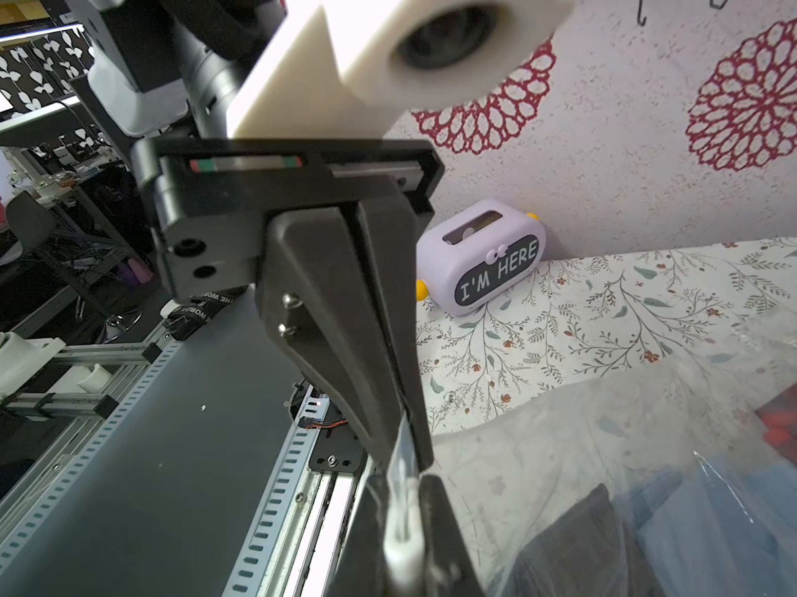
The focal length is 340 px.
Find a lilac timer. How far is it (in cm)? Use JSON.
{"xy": [481, 251], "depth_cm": 48.7}
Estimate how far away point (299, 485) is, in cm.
41.6
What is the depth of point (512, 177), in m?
0.566
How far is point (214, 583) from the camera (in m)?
0.365
